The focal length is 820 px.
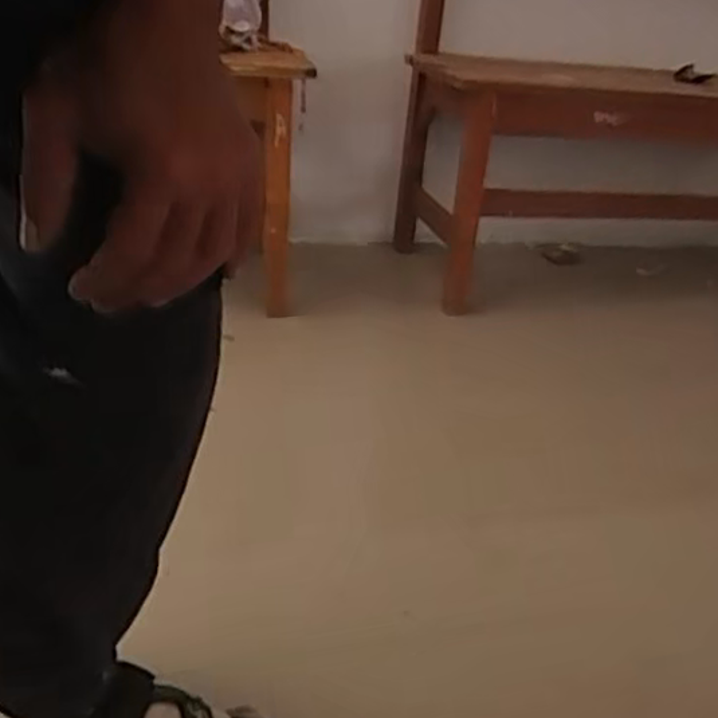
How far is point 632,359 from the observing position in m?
1.833

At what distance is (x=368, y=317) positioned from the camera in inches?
74.30

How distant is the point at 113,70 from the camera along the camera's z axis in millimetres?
405

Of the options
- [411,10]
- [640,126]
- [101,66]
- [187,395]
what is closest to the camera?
[101,66]

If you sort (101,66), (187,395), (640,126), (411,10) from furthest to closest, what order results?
1. (411,10)
2. (640,126)
3. (187,395)
4. (101,66)

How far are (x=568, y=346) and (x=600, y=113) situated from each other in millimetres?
569

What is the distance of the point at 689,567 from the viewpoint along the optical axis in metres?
1.803

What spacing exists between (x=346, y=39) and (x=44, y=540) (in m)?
1.535

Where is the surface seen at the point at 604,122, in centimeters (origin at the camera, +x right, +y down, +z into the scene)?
(44.3, -42.7, 147.2)

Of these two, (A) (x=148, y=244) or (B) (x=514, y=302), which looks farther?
(B) (x=514, y=302)

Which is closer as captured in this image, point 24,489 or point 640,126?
point 24,489

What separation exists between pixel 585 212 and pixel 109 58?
133.4 cm

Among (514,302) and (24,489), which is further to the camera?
(514,302)

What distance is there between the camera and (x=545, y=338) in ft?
6.124

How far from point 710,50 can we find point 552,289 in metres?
0.637

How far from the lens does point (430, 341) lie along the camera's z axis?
1877 mm

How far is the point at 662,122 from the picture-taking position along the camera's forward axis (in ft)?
4.804

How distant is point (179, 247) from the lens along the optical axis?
1.402ft

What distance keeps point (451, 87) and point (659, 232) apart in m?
0.683

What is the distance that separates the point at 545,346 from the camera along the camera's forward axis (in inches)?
73.27

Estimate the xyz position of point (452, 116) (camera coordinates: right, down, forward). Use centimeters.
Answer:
(16.8, -43.2, 147.6)

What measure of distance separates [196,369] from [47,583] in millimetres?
174

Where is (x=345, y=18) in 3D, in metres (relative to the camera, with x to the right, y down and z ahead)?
(-0.026, -0.735, 1.823)
